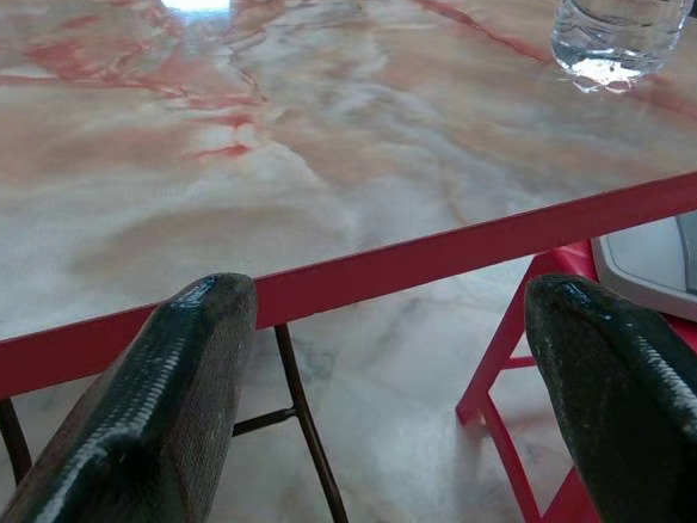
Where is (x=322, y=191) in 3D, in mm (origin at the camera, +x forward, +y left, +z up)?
(156, 8, 22)

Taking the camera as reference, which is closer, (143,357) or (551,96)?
(143,357)

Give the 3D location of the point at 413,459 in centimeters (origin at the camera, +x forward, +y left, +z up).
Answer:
(83.8, -11.3, -34.3)

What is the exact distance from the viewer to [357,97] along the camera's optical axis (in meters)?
0.206

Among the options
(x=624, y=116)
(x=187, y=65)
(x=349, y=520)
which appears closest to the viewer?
(x=624, y=116)

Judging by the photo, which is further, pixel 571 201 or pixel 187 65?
pixel 187 65

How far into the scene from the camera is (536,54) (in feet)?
0.825

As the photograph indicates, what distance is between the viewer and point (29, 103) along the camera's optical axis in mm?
202

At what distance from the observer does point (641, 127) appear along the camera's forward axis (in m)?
0.194

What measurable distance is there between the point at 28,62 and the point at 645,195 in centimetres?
28.1

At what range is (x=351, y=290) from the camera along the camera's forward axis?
142 mm

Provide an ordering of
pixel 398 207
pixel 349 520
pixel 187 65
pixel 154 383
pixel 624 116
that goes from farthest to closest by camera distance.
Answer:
pixel 349 520
pixel 187 65
pixel 624 116
pixel 398 207
pixel 154 383

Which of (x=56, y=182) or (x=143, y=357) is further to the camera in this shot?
(x=56, y=182)

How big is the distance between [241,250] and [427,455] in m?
0.804

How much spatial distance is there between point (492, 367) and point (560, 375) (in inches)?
28.10

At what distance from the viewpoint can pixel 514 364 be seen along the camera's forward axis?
84.8 centimetres

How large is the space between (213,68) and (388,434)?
77.1cm

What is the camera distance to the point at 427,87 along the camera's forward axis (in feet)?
0.708

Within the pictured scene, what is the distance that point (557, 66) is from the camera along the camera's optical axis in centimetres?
24.0

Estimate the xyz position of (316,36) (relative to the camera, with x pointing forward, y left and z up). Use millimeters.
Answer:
(267, 18, 125)

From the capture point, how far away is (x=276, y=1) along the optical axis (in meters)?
0.323

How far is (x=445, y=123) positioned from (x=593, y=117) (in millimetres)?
65

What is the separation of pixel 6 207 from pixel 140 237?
48mm
